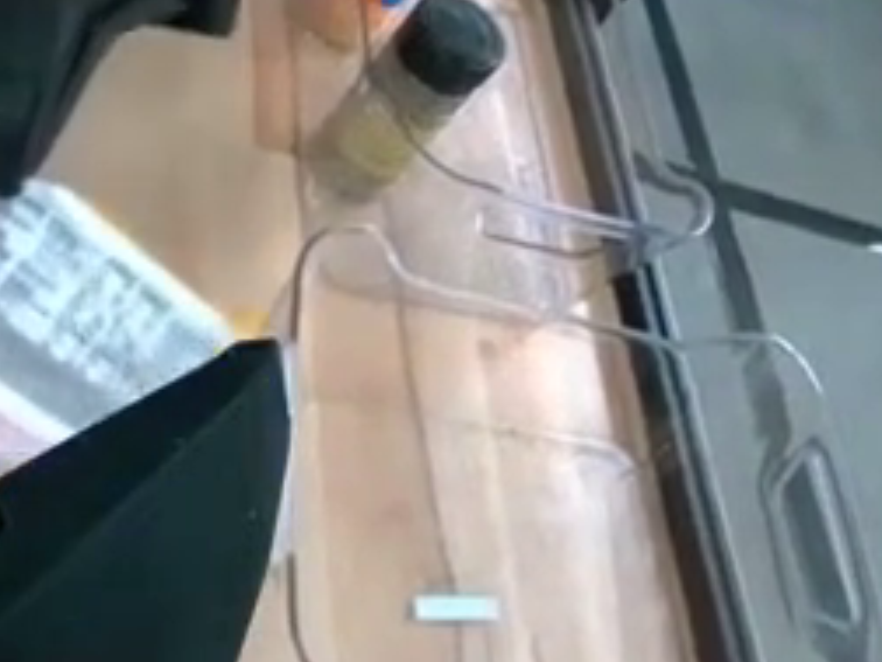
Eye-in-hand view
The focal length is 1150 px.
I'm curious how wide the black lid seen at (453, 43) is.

0.043 metres

